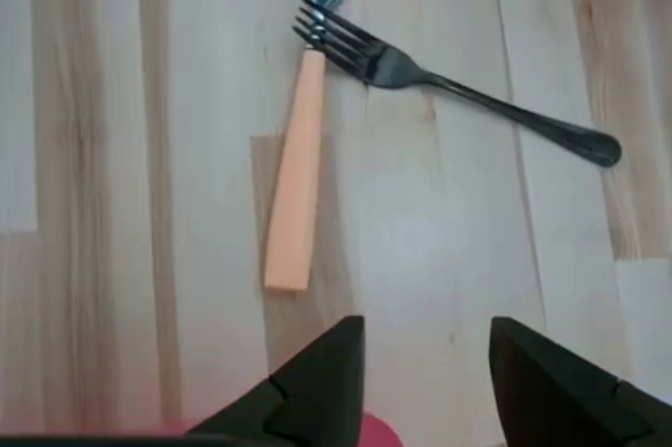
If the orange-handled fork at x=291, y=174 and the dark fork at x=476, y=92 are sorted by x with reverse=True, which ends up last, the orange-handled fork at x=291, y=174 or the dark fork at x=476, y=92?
The orange-handled fork.

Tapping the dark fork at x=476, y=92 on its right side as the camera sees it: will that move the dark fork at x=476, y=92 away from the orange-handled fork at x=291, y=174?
No.

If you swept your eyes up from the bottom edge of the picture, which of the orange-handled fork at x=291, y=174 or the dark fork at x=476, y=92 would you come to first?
The orange-handled fork.

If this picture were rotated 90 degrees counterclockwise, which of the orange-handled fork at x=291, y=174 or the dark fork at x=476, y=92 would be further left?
The dark fork.

